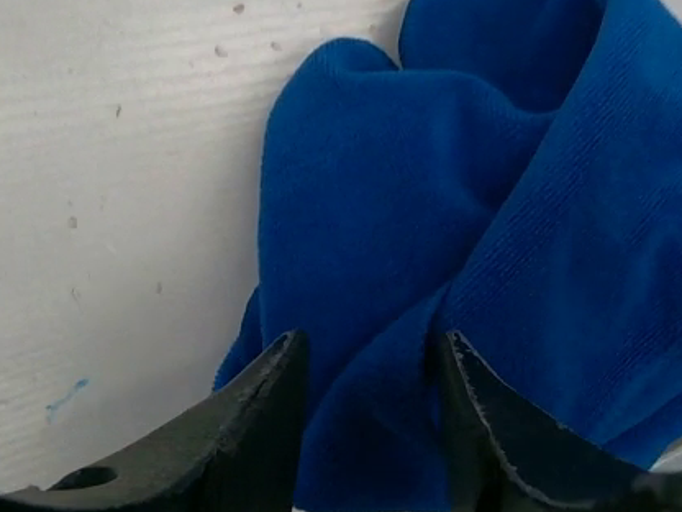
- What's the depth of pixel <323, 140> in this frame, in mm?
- Roughly 174 mm.
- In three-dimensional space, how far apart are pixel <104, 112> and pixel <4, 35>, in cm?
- Straight line: 3.3 cm.
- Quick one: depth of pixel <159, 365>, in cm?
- Roughly 21.0 cm.
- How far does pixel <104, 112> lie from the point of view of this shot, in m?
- It's about 0.200 m away.
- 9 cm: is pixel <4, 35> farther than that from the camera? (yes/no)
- yes
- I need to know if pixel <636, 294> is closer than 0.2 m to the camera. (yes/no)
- yes
